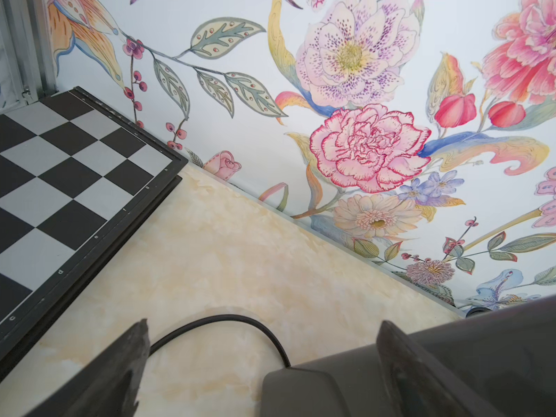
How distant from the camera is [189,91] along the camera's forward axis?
11.93 inches

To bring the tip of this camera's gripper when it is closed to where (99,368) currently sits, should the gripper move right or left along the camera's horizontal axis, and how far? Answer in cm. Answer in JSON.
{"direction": "left", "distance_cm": 4.7}

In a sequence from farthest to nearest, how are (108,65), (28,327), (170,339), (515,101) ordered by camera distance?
1. (108,65)
2. (515,101)
3. (170,339)
4. (28,327)

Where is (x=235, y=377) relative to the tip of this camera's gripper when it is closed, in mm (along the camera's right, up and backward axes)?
(-38, -109, -137)

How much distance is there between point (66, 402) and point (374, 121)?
0.33 metres

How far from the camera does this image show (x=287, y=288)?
12.67 inches

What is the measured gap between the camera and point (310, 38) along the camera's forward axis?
24.9 cm

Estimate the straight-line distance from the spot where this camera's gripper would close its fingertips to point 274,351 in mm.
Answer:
200

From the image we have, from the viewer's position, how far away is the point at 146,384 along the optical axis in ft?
0.64

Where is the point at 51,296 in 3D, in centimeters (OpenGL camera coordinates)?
(-16.8, -6.1, -16.4)

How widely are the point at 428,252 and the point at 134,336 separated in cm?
49.6

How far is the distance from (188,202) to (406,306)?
410 mm

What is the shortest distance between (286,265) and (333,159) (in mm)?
159

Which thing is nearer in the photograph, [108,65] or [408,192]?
[108,65]

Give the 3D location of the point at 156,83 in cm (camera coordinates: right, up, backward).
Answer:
(-16.3, 15.7, -30.0)

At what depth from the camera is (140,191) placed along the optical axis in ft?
0.80

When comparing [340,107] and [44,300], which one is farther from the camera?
[340,107]

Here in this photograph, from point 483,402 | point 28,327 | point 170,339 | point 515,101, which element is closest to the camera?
point 483,402

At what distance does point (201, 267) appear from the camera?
274 millimetres

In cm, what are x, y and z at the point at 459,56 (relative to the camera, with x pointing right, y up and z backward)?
(18.4, 14.5, -24.7)

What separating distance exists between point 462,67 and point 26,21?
0.49m

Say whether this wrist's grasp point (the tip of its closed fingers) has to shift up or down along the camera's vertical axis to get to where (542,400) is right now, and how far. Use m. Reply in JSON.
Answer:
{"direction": "down", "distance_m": 0.020}

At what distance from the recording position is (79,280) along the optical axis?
198 millimetres

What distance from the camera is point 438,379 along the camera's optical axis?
0.234 ft

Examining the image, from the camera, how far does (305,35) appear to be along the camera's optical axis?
0.25 metres

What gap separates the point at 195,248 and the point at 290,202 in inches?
7.35

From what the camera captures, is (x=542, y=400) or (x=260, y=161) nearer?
(x=542, y=400)
